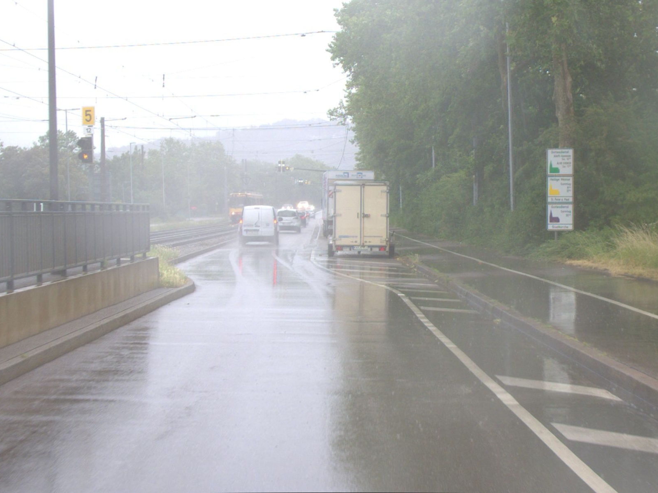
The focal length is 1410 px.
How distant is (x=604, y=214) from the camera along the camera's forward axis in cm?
3898

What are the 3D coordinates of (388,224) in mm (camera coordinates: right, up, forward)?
(2013, 754, 48042)

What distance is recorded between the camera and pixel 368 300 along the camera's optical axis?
4811 cm

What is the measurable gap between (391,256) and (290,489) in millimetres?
40256

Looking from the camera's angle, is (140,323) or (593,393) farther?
(593,393)

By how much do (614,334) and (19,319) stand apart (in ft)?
88.8

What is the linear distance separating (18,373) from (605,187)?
94.6 ft

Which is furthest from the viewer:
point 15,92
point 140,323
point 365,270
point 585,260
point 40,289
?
point 365,270

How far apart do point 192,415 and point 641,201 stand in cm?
2969

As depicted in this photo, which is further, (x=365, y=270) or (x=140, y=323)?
(x=365, y=270)

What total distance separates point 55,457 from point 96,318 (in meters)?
9.52

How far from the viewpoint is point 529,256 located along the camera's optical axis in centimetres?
3924

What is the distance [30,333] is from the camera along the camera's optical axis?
581 inches

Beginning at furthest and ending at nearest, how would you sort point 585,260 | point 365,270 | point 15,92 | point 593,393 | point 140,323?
point 365,270, point 593,393, point 585,260, point 15,92, point 140,323

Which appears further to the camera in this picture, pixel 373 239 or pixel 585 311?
pixel 373 239

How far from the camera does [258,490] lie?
303 inches

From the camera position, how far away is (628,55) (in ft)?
148

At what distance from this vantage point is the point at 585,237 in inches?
1531

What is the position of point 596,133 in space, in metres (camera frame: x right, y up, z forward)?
(7.81, 3.29, 41.10)

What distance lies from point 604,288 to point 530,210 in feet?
20.9

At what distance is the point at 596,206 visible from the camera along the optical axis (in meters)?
39.1

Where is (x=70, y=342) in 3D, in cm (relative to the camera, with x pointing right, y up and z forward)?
(-270, -100, 1474)

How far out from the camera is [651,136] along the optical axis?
38874mm
